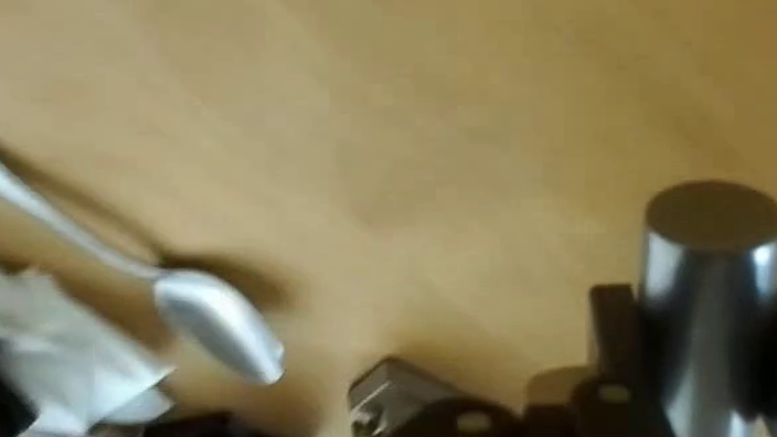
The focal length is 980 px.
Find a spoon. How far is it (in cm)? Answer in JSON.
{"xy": [204, 307], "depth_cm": 40.6}
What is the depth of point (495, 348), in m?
0.428
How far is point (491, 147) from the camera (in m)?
0.341
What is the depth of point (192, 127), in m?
0.344
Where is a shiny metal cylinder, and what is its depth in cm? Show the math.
Location: (713, 220)
Edges: (645, 340), (760, 350)
Apparent size = sqrt((760 - 645)^2 + (350 - 340)^2) = 115 px
True size: about 1.7 cm
Distance from the camera = focal length * true size / apparent size = 980 * 1.7 / 115 = 14.5 cm
